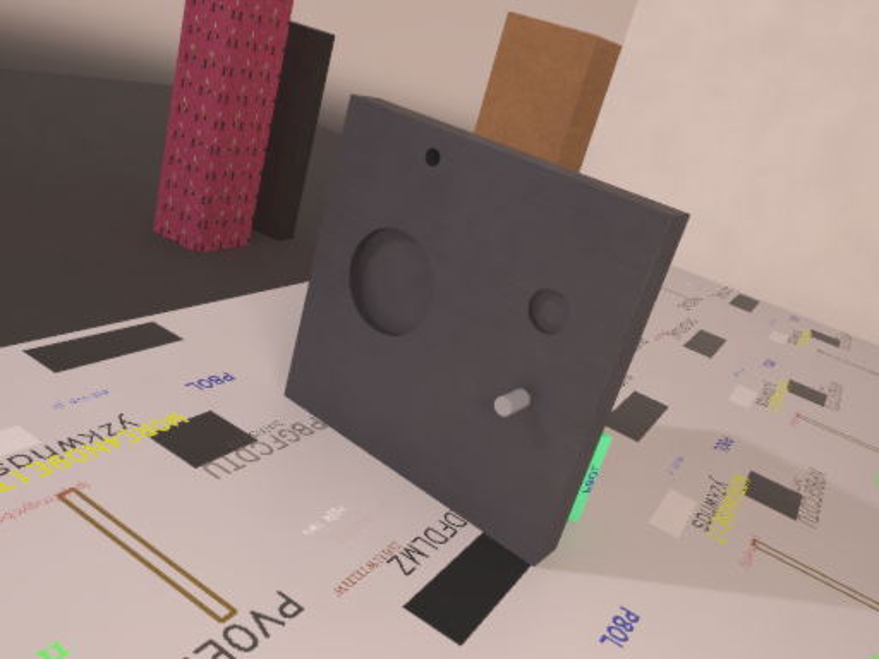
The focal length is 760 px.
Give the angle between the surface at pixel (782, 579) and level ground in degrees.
0 degrees.
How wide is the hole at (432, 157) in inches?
0.3 inches.
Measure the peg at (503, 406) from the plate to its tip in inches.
0.6 inches.
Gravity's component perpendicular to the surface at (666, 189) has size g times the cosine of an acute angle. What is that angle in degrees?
90 degrees.
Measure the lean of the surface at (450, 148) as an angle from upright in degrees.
0 degrees.
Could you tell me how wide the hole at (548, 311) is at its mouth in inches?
0.8 inches.
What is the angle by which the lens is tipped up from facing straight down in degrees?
69 degrees.
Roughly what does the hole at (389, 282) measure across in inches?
2.1 inches.
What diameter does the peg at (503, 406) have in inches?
0.3 inches.
